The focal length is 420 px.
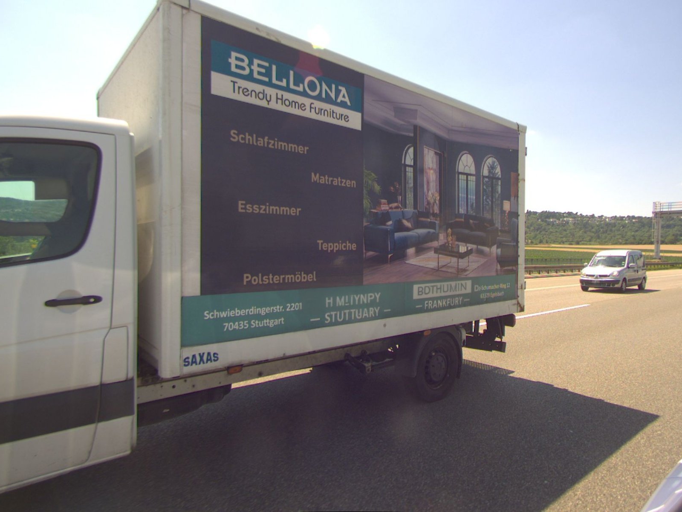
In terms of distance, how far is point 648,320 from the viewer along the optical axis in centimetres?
949

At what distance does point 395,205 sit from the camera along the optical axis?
12.1 ft

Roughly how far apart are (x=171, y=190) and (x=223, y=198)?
15.7 inches

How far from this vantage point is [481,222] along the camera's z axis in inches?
177

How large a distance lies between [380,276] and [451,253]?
1005 mm

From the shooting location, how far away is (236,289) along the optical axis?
115 inches

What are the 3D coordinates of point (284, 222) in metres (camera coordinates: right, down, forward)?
(-0.40, -0.23, 3.03)

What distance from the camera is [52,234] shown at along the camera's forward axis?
7.55ft

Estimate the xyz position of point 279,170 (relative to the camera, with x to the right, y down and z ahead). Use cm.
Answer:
(-43, -58, 300)

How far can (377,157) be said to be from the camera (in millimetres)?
3560

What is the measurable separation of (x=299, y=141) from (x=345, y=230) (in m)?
0.76

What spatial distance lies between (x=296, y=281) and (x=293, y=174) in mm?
745

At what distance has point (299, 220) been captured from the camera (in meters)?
3.10

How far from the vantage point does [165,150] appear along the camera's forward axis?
2731 mm

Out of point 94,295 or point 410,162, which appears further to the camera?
point 410,162

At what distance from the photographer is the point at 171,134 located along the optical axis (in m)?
2.78

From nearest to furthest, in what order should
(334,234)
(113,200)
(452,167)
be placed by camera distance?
(113,200), (334,234), (452,167)

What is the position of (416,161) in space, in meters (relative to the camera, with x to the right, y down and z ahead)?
(0.69, -0.83, 3.85)

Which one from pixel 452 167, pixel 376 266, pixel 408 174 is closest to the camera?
pixel 376 266

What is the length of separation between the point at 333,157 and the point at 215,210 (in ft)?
3.28

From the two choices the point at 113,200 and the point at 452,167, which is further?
the point at 452,167

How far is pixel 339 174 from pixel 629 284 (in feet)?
59.2

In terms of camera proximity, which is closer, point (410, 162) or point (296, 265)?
point (296, 265)
